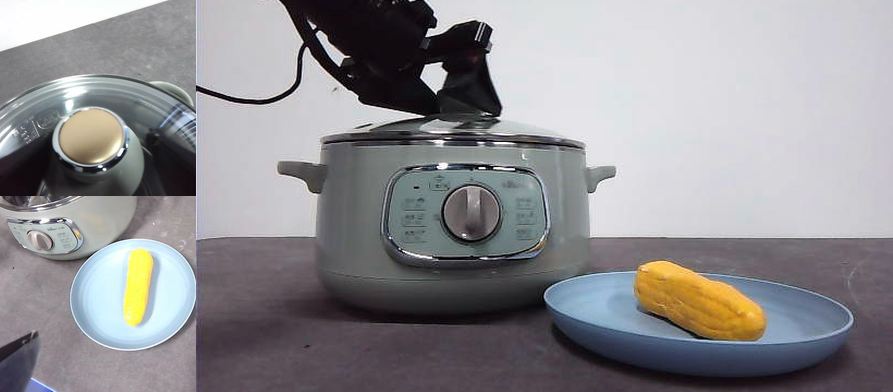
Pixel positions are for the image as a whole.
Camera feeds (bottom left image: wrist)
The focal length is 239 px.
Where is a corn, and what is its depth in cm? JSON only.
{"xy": [138, 286], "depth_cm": 36.0}
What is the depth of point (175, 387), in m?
0.320
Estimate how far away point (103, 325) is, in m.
0.377
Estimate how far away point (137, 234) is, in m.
0.465
